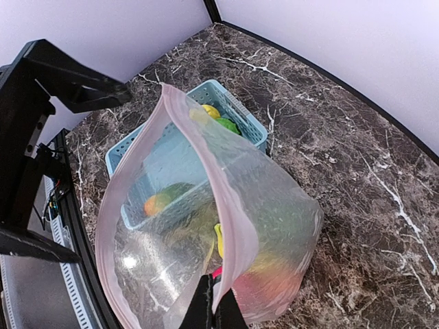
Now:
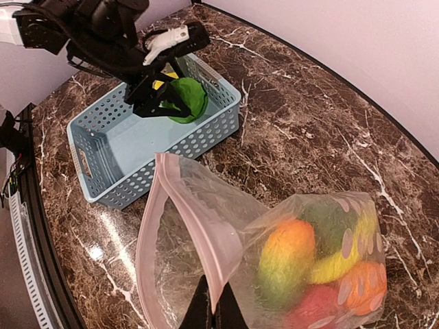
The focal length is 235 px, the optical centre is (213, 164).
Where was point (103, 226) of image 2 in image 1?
[144, 250]
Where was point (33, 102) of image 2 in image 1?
[66, 127]
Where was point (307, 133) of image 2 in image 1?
[330, 158]
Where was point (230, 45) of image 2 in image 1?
[254, 68]
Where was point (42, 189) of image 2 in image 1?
[83, 214]
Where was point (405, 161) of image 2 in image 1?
[423, 179]
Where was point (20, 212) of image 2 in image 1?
[62, 235]
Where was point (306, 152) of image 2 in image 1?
[329, 177]
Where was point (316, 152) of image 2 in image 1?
[339, 176]
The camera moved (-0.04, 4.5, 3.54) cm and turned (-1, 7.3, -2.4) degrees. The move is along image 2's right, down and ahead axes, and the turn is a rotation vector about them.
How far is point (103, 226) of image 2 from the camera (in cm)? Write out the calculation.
In image 1: (144, 250)
Lens distortion: too large to triangulate
Depth ~ 38.9 cm
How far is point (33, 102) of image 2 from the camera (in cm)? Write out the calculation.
In image 1: (66, 127)
Lens distortion: too large to triangulate
Depth ~ 65.6 cm
